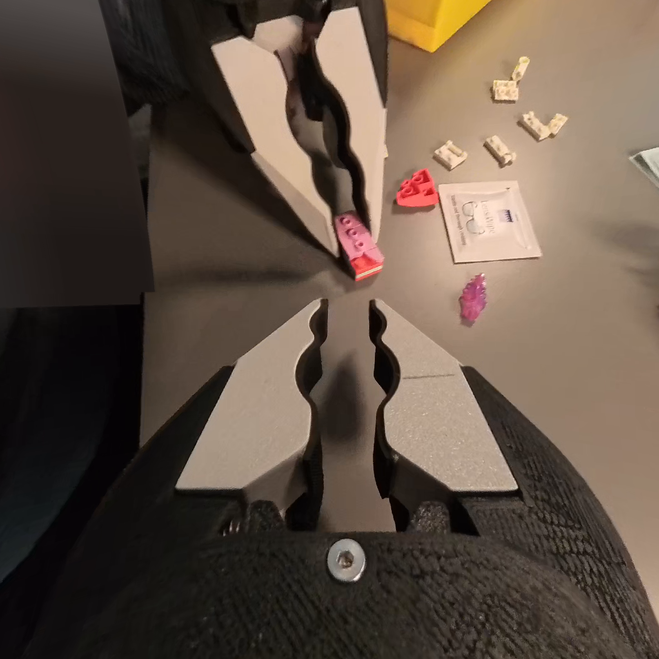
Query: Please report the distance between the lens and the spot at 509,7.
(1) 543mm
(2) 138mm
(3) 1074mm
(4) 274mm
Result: (4)
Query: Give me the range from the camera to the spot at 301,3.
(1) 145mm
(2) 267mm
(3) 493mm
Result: (1)
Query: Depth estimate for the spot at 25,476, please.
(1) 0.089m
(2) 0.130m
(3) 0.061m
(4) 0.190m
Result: (4)
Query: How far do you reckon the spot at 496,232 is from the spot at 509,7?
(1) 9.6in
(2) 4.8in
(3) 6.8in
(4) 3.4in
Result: (1)
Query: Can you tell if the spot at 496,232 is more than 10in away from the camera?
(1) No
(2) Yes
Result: (1)
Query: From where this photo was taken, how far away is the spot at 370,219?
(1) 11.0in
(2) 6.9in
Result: (2)
